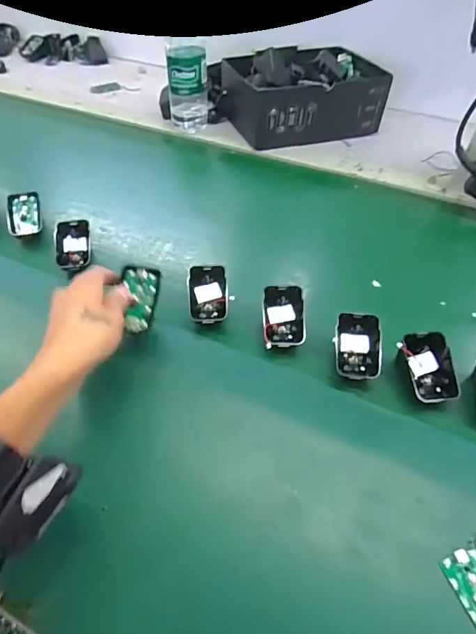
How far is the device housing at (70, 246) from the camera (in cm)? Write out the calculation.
Endpoints: (71, 220), (74, 273)
True span ≈ 6.8 cm
Span in the image = √((74 - 71)² + (273 - 220)²) = 53 px
Focal length ≈ 410 px
Depth = focal length × true span / span in the image = 410 × 6.8 / 53 = 52.6 cm
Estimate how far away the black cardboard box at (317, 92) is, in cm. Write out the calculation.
Endpoints: (220, 102), (392, 81)
True span ≈ 30.7 cm
Span in the image = √((392 - 220)² + (102 - 81)²) = 173 px
Depth = focal length × true span / span in the image = 410 × 30.7 / 173 = 72.8 cm
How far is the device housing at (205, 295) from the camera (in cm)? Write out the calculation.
Endpoints: (205, 265), (210, 325)
True span ≈ 6.8 cm
Span in the image = √((210 - 205)² + (325 - 265)²) = 60 px
Depth = focal length × true span / span in the image = 410 × 6.8 / 60 = 46.5 cm
